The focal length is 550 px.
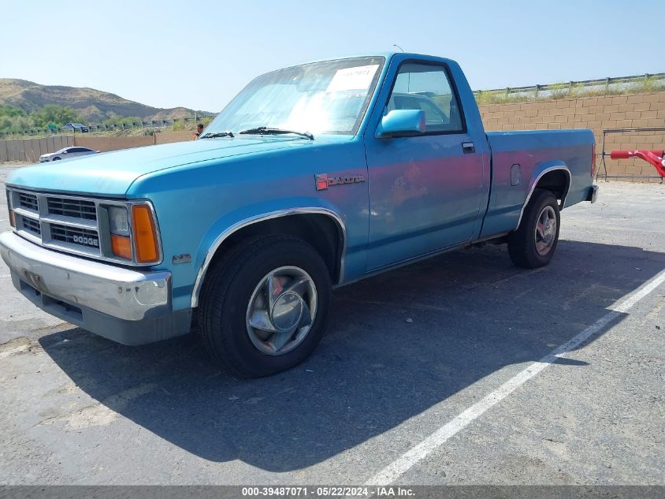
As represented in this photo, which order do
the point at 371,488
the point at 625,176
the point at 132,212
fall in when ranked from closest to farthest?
1. the point at 371,488
2. the point at 132,212
3. the point at 625,176

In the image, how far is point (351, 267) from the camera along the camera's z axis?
12.2ft

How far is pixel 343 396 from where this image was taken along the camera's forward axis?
303 cm

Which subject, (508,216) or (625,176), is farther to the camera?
(625,176)

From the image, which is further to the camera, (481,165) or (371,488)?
(481,165)

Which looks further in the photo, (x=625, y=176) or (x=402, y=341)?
(x=625, y=176)

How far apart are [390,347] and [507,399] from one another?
95cm

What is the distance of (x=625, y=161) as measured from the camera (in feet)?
60.8

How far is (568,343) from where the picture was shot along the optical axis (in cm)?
374

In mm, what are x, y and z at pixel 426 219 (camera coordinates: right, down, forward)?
(710, -226, 4126)

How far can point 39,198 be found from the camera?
3253 mm

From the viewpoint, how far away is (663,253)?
6448 mm

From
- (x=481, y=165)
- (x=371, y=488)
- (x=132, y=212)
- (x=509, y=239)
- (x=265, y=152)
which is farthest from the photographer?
(x=509, y=239)

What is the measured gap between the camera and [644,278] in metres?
5.36

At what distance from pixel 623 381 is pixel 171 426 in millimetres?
2530

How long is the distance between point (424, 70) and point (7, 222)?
8.32 meters

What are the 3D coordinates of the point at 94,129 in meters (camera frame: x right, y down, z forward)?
(-27.53, -13.88, 63.39)

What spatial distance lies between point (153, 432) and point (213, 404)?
1.18 feet

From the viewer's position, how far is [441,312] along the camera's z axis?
443 centimetres

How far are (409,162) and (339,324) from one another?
132cm

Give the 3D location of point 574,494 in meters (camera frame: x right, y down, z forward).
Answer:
(0.97, 0.99, 2.20)

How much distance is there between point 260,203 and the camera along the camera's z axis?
10.0ft

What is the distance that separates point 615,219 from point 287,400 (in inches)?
320
